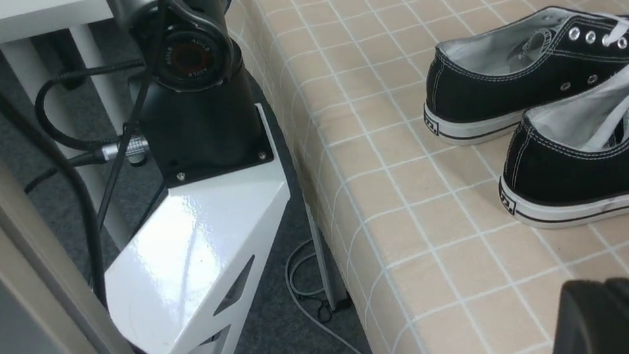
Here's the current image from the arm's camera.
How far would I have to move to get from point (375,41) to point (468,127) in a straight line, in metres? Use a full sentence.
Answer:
The 3D distance between point (375,41) and point (468,127) comes to 0.195 metres.
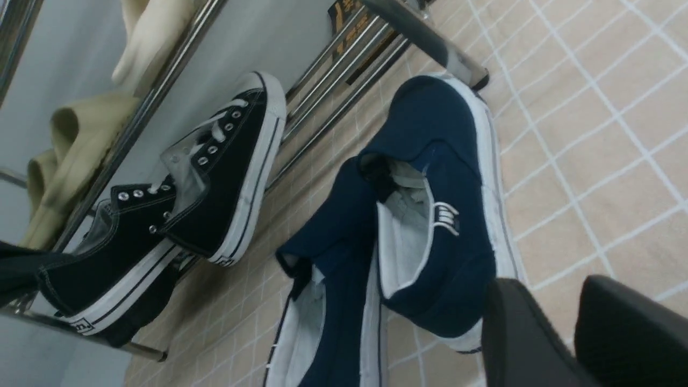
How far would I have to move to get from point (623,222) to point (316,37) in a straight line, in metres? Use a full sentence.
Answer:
The 3D distance between point (623,222) and point (316,37) comes to 0.634 metres.
